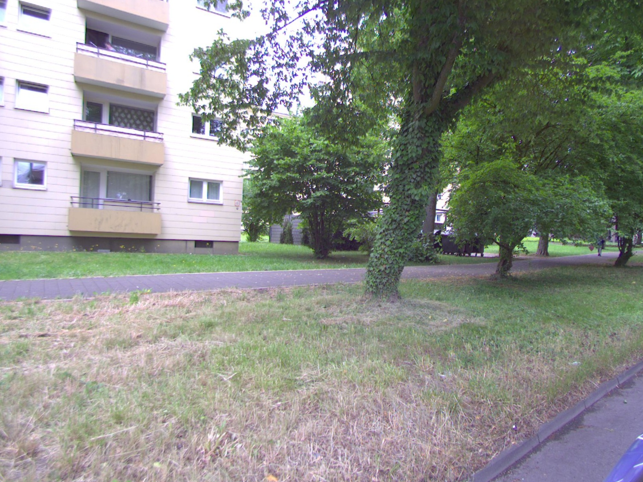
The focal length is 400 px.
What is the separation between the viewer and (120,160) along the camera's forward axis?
51.6 ft

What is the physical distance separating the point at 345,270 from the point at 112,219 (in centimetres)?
907

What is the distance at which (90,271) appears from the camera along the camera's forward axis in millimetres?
9626

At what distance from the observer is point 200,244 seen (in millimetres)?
17464

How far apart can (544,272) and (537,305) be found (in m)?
7.29

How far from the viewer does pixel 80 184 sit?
15903 mm

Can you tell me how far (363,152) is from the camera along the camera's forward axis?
47.8ft

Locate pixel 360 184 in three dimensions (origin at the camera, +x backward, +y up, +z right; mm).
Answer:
(-6313, 849, 607)

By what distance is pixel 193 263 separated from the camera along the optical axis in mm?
12321

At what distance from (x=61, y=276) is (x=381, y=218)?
7.06 meters

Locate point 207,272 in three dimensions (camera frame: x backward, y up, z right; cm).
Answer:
(-1024, -77, -287)

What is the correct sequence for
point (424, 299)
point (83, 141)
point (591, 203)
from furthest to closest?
point (83, 141) > point (591, 203) > point (424, 299)

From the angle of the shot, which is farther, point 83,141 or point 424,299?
point 83,141

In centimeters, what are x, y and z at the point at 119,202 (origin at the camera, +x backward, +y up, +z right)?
(-1646, 150, -816)

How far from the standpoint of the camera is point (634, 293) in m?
9.80

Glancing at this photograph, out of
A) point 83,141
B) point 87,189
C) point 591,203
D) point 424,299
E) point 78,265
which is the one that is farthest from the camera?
point 87,189

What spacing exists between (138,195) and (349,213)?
8.94 meters

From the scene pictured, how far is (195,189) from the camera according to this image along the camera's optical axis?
1762 cm

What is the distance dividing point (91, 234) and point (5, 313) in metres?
11.1

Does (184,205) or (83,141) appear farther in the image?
(184,205)

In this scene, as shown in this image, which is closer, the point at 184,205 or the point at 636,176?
the point at 636,176

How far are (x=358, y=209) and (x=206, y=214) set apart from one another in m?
6.74

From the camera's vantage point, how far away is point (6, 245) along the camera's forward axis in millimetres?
14130
